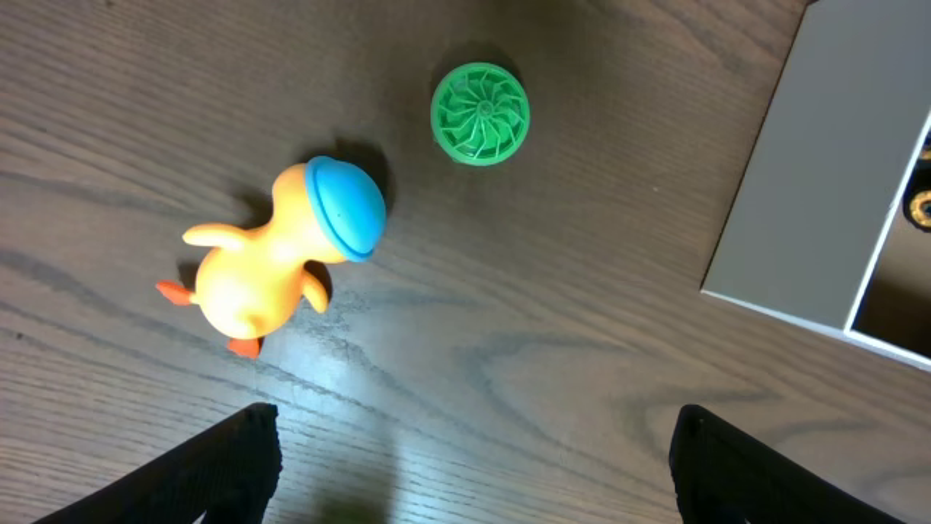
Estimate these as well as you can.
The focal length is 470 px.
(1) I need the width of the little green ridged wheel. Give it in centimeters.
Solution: 5.0 centimetres
